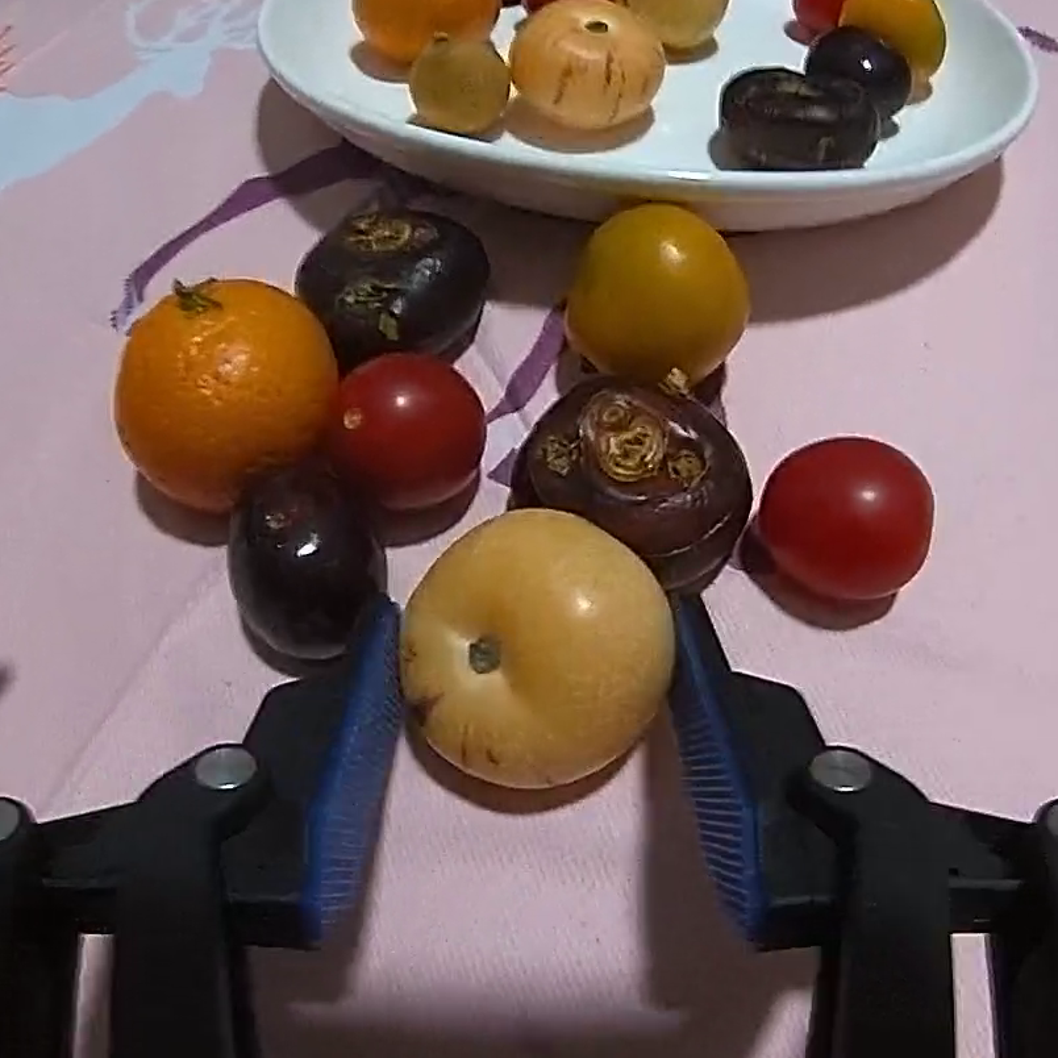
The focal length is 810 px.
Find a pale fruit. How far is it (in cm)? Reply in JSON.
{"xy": [540, 665], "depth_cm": 10.4}
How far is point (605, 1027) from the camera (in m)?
0.10
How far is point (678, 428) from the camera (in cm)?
14.1
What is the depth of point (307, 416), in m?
0.14
